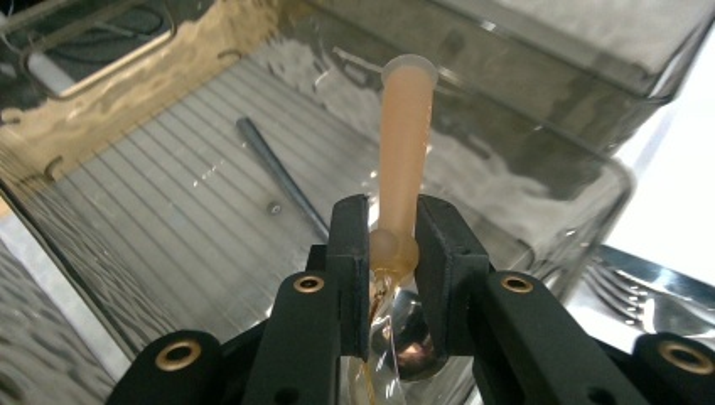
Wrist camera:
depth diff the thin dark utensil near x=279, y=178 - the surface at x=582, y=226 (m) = 0.073
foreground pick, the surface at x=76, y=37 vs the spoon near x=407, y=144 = spoon near x=407, y=144
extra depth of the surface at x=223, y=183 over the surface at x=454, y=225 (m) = 0.130
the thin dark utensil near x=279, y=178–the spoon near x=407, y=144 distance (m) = 0.130
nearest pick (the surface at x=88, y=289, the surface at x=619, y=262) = surface at x=88, y=289
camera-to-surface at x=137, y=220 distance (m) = 0.205
